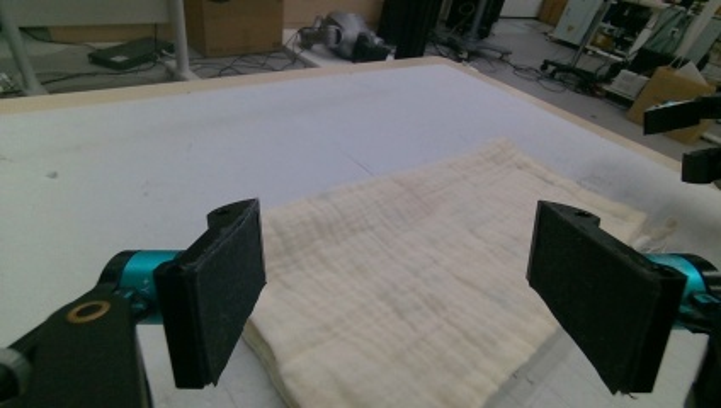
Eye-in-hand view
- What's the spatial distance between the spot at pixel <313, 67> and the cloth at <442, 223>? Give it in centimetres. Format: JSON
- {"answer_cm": 224.5}
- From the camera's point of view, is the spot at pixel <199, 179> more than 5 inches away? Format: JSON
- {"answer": true}
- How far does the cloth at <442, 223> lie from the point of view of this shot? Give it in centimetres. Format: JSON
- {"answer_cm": 25.8}
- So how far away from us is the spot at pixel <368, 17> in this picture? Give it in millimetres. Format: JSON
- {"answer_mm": 3042}
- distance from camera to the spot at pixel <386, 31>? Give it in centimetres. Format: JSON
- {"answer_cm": 297.8}
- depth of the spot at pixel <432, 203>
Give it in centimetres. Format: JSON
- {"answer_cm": 27.4}
